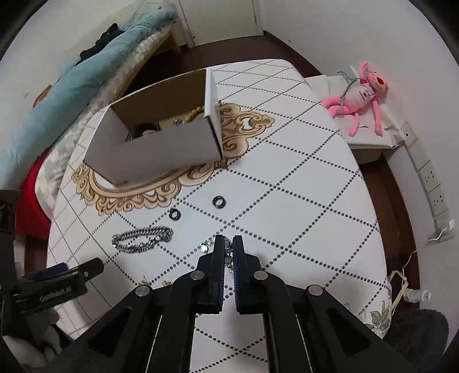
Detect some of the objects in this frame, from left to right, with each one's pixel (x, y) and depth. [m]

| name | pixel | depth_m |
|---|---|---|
| silver chain bracelet | [164, 233] | 0.181 |
| black ring | [174, 214] | 0.196 |
| white cardboard box | [198, 141] | 0.179 |
| black ring | [219, 202] | 0.192 |

